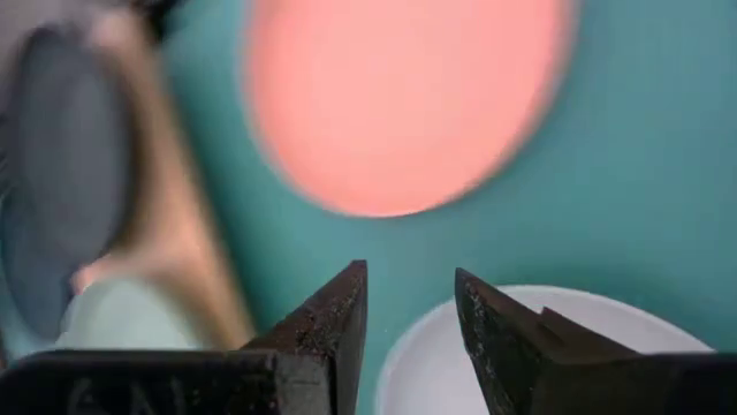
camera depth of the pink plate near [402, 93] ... 22.6 centimeters
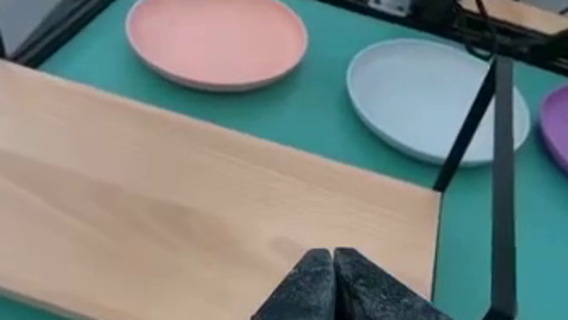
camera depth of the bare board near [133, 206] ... 39.4 centimeters
